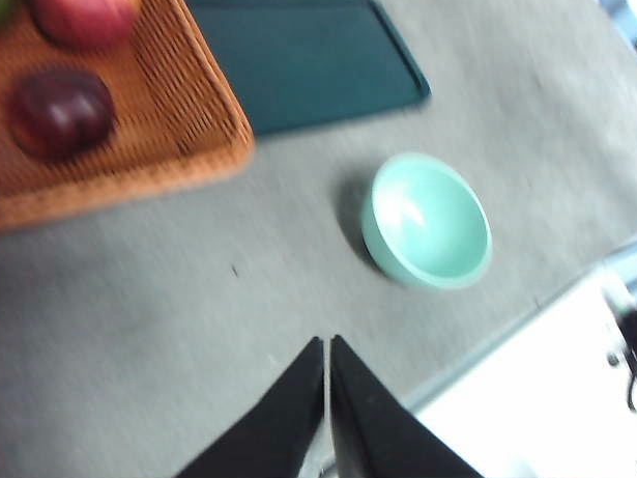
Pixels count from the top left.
<question>quick check: point column 212, row 297 or point column 470, row 169 closer to cam?</question>
<answer>point column 212, row 297</answer>
<question>What is the direct line distance between point column 380, row 124 and point column 155, row 325, in centimetres?</question>
<answer>30.4</answer>
<question>Find the distance between point column 212, row 297 and point column 470, row 169. (Unit: centimetres)</question>
<answer>33.4</answer>
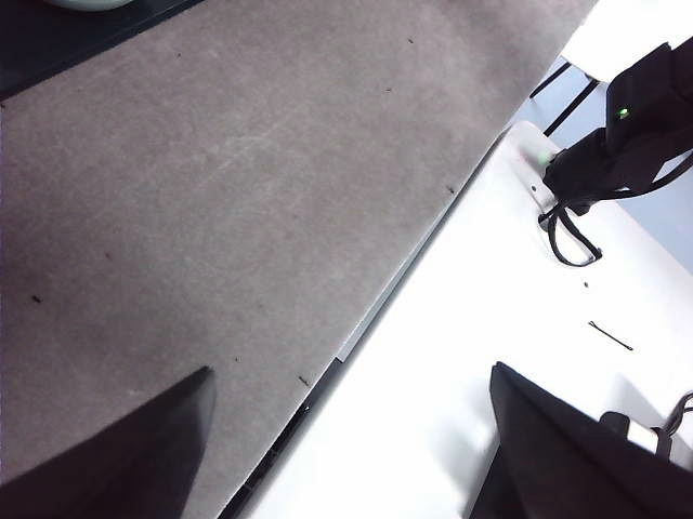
<question>quick check: point column 364, row 32 or point column 362, row 415 closer to cam?</question>
<answer>point column 362, row 415</answer>
<question>What is the direct line distance between point column 362, row 415 and point column 541, row 213, in centimetres?</question>
<answer>27.6</answer>
<question>Find the distance between point column 364, row 32 and point column 466, row 53. (Unit: centimetres)</question>
<answer>12.3</answer>
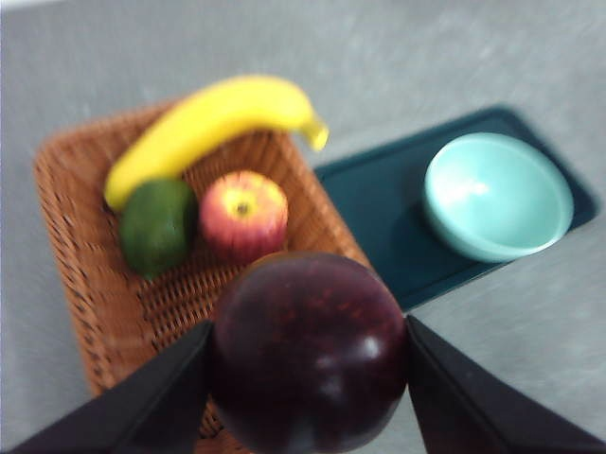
<question>quick check: point column 116, row 21 or point column 436, row 431 closer to cam?</question>
<answer>point column 436, row 431</answer>
<question>What is the direct line distance between point column 401, row 274 and point column 116, row 21, in centimetres?</question>
<answer>44.2</answer>
<question>Find the distance between point column 124, row 387 and point column 514, row 401. (Unit: centimetres)</question>
<answer>7.4</answer>
